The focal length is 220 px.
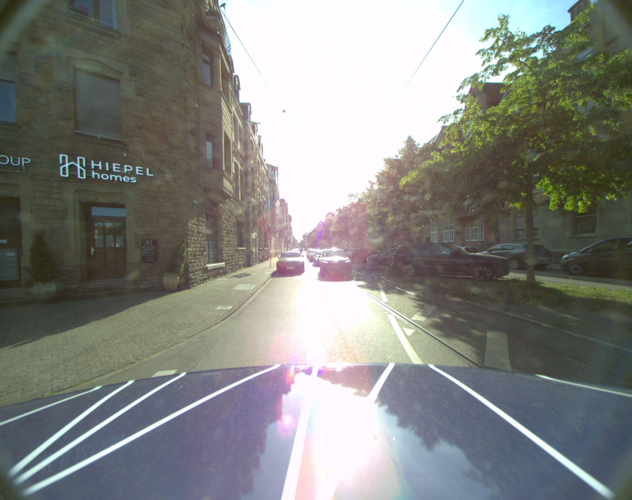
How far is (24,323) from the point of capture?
5.20 metres

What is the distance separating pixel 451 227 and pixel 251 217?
2267cm

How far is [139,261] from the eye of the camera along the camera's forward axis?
7.54m

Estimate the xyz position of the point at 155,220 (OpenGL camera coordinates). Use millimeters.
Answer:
(-5651, 1101, -7762)

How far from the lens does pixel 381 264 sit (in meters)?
16.3

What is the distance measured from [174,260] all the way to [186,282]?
40.4 inches

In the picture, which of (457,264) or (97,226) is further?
(457,264)

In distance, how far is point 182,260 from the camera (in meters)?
7.76

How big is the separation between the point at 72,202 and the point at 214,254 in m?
5.77

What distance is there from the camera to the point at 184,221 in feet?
27.0

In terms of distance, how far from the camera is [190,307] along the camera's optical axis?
6426 mm

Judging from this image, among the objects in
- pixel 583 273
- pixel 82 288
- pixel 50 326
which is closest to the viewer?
pixel 50 326

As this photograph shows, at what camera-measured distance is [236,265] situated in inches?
571

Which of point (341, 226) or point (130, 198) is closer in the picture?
point (130, 198)

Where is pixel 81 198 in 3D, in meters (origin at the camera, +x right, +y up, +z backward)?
(-7.35, 1.68, -6.91)

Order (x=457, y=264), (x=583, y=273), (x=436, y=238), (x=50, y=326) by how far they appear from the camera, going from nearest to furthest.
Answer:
(x=50, y=326), (x=457, y=264), (x=583, y=273), (x=436, y=238)

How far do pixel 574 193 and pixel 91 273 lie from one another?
1500cm

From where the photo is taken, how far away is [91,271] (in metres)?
7.43

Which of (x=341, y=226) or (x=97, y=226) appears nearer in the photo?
(x=97, y=226)

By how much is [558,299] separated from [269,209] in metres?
29.8

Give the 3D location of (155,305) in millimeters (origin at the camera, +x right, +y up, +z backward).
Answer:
(-4813, -1583, -6616)

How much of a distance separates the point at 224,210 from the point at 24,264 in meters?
7.60

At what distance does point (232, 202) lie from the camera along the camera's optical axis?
14307 millimetres
